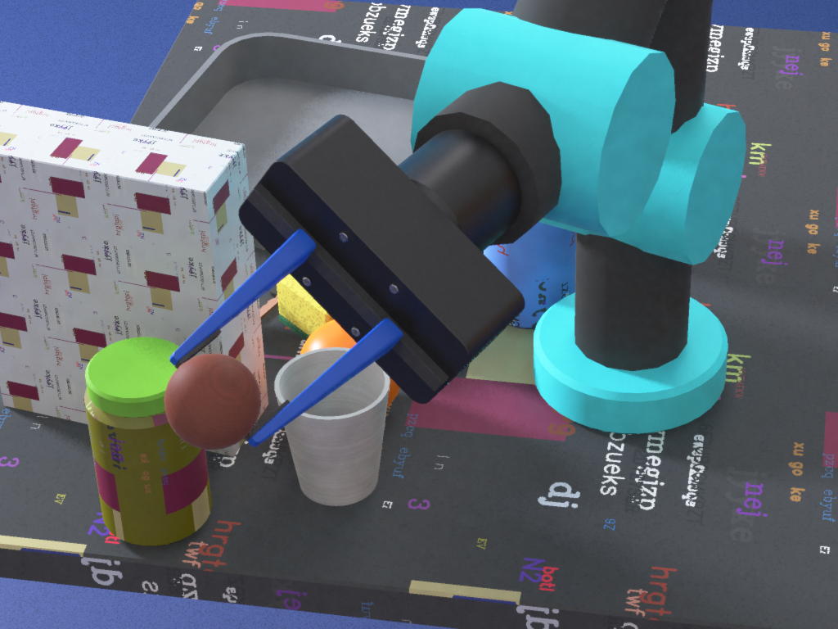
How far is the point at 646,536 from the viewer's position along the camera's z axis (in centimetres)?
133.5

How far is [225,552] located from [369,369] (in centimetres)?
14.7

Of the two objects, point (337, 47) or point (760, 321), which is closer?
point (760, 321)

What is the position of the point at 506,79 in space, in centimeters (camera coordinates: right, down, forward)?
(4.5, -12.1, 109.8)

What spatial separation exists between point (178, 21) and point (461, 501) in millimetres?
1964

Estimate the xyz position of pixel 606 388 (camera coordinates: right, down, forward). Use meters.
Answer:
(0.123, 0.049, 1.398)

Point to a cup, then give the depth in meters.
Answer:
[335,442], 1.323 meters

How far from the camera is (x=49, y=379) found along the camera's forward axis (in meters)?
1.425

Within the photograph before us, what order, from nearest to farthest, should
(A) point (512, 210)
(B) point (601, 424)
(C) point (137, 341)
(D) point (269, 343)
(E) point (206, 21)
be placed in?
(A) point (512, 210) < (C) point (137, 341) < (B) point (601, 424) < (D) point (269, 343) < (E) point (206, 21)

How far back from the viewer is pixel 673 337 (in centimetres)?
140.7

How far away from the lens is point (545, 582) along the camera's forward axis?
4.278ft

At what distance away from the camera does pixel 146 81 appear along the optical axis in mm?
3069

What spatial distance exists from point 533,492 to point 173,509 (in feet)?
0.761

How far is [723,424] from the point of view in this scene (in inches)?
55.88

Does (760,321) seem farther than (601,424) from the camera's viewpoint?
Yes

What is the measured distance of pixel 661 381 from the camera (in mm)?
1402

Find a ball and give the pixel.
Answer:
[212,401]

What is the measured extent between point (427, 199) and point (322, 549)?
369mm

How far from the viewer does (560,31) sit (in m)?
1.119
